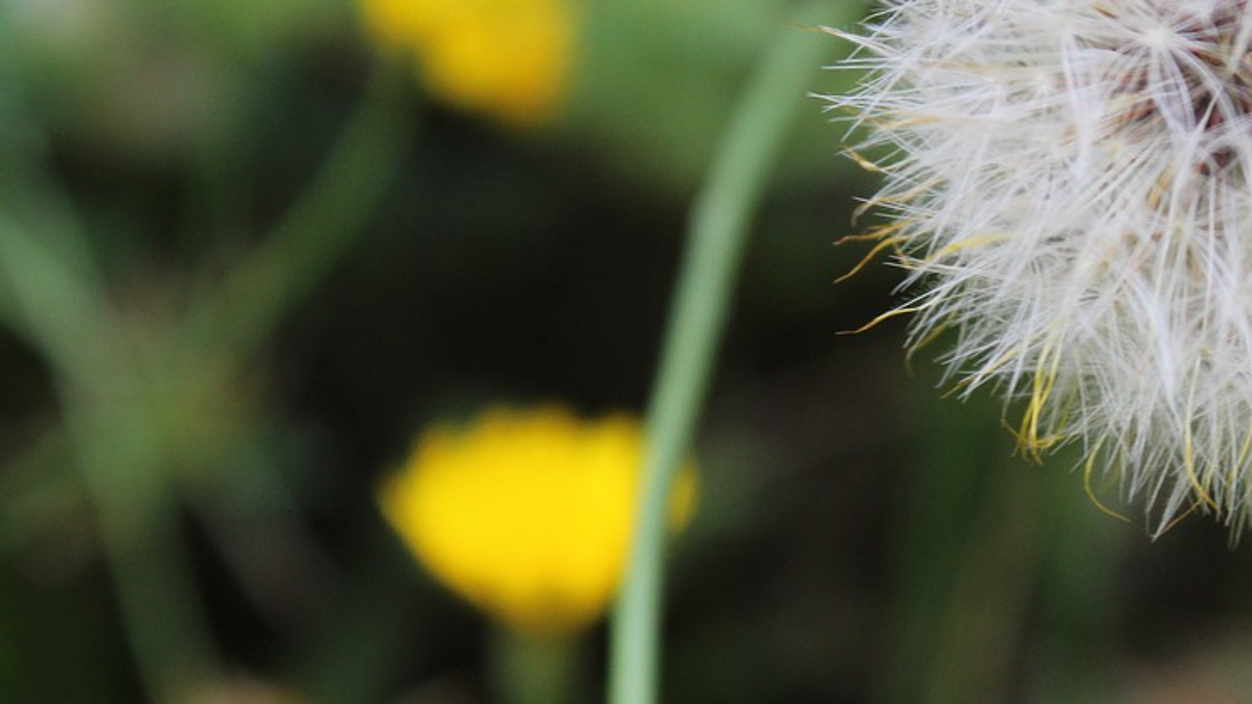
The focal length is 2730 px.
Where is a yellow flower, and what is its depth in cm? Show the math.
Pixel: (527, 512)
Endpoints: (387, 512), (690, 510)
Span in the image = sqrt((690 - 387)^2 + (512 - 510)^2) = 303 px
Actual span ≈ 2.2 cm
Depth = focal length * actual span / span in the image = 2730 * 2.2 / 303 = 19.8 cm
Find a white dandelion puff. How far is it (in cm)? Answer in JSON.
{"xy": [1249, 89], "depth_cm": 14.9}
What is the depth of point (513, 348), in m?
0.266
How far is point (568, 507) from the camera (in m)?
0.196
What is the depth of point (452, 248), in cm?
26.0
